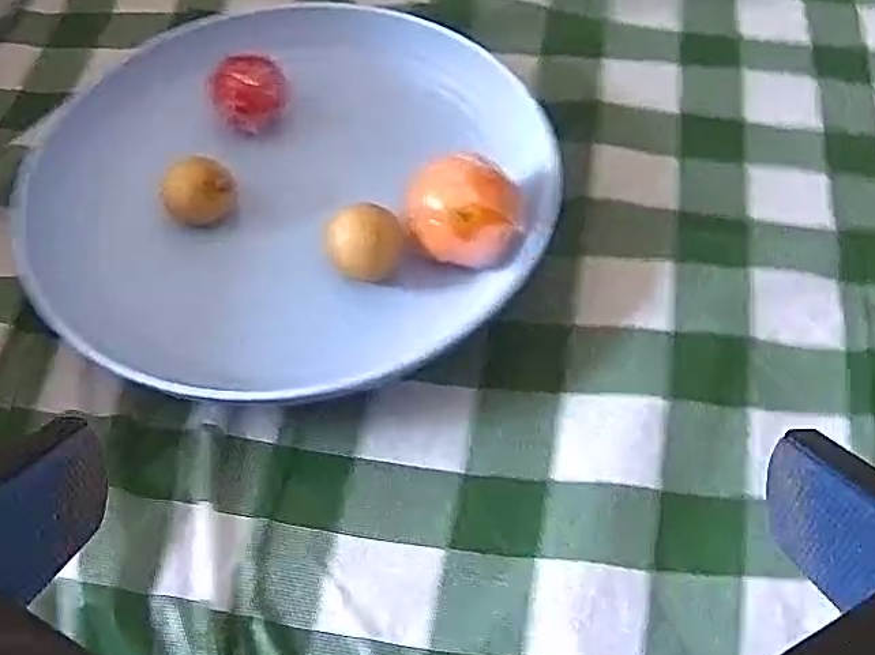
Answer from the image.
### Listing them right to left as the camera sees them, which should I name first, the red fruit located at [248, 90] or the larger orange fruit located at [465, 207]?
(A) the larger orange fruit
(B) the red fruit
(A) the larger orange fruit

### Suppose a hand passes sideways just in front of the lens, blocking the red fruit located at [248, 90] later than the larger orange fruit located at [465, 207]. From which side, left or right, did it enter?
(A) right
(B) left
(A) right

